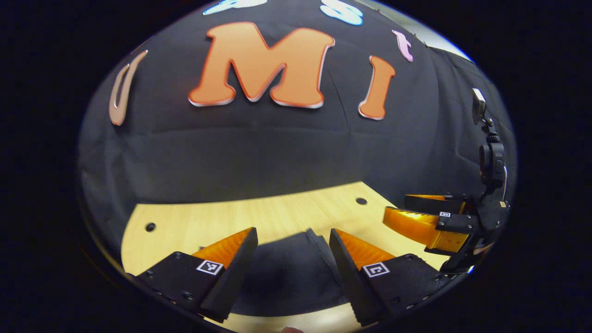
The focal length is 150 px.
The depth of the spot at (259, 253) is 12.2 in.
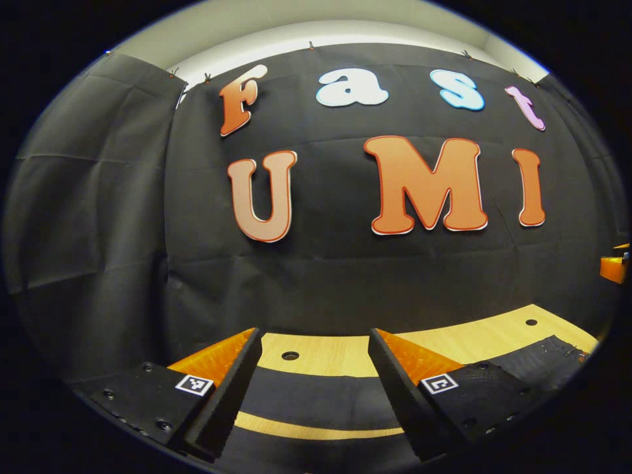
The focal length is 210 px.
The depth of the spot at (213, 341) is 29.3 in.
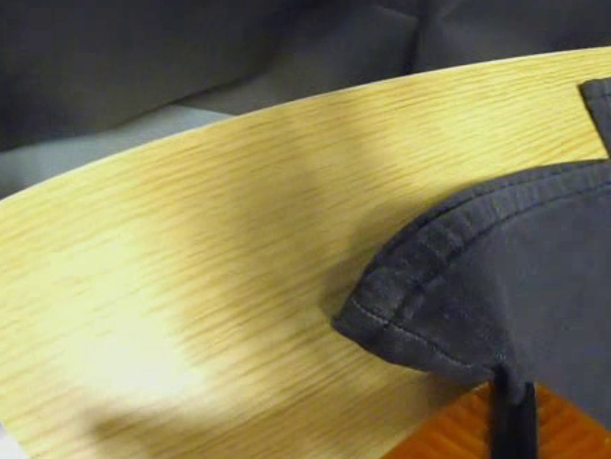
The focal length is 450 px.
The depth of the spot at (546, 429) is 3.6 in.
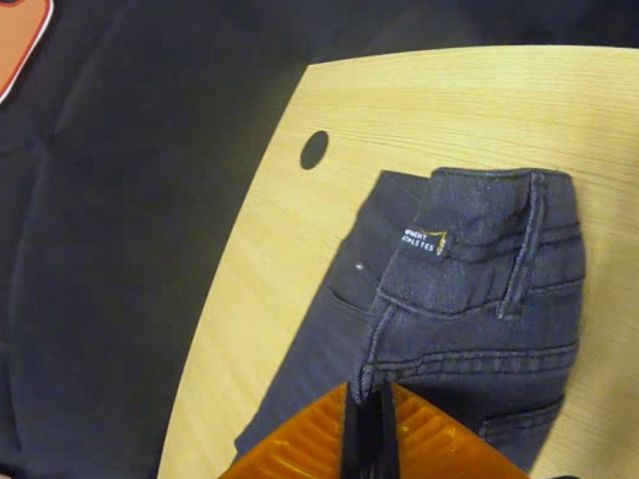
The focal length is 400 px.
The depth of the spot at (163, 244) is 20.7 in.
